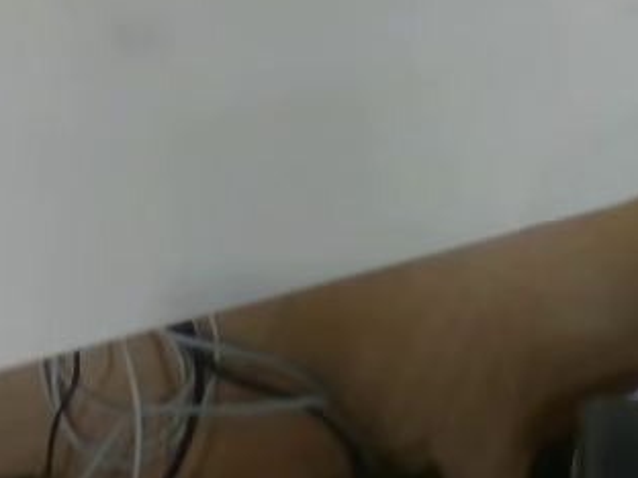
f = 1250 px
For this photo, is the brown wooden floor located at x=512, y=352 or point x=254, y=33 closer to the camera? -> point x=254, y=33
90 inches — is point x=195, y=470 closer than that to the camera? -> yes
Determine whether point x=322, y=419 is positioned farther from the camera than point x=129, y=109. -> yes
